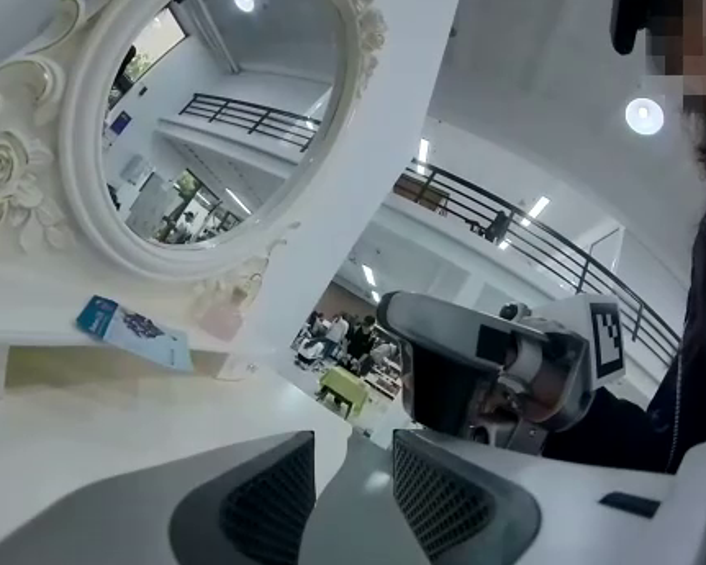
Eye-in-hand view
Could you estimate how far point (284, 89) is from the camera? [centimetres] 437 cm
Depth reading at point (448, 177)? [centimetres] 360 cm
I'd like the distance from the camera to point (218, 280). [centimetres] 50 cm
